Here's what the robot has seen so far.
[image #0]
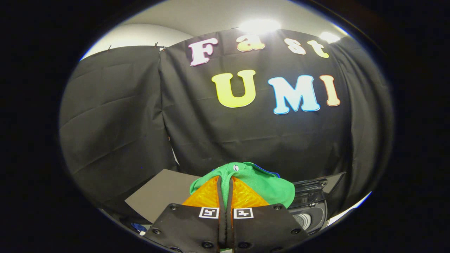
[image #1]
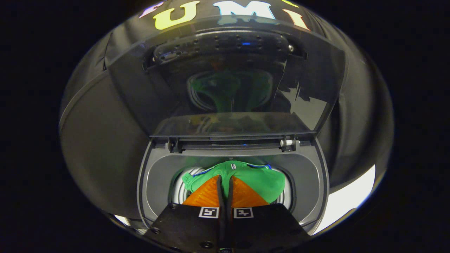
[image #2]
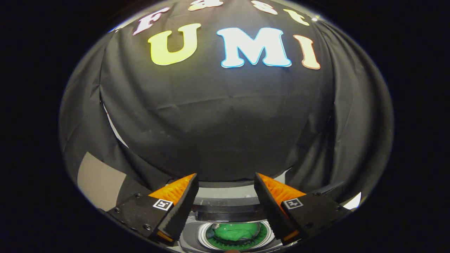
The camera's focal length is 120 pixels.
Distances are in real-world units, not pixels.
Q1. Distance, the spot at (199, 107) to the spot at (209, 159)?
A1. 428 mm.

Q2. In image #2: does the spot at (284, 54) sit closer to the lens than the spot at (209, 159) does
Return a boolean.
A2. True

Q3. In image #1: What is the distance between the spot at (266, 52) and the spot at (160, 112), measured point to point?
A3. 186 mm.

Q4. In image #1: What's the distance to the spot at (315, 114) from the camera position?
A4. 150 mm.

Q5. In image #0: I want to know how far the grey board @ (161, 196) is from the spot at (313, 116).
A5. 1029 mm.

